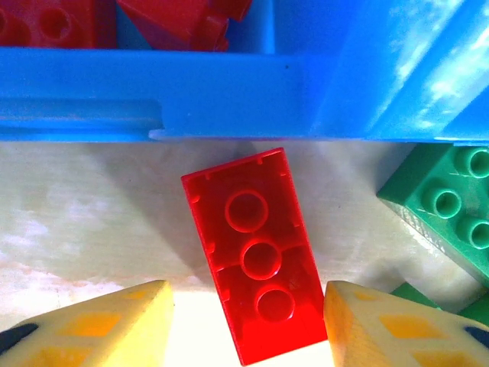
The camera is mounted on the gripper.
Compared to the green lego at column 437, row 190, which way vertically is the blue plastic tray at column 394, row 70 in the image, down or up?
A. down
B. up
B.
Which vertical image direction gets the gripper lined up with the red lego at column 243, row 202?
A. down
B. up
B.
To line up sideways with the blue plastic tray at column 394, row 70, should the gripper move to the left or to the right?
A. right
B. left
A.
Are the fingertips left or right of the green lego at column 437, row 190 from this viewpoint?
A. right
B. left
B.
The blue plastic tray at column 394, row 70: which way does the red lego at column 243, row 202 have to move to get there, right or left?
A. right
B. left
A.
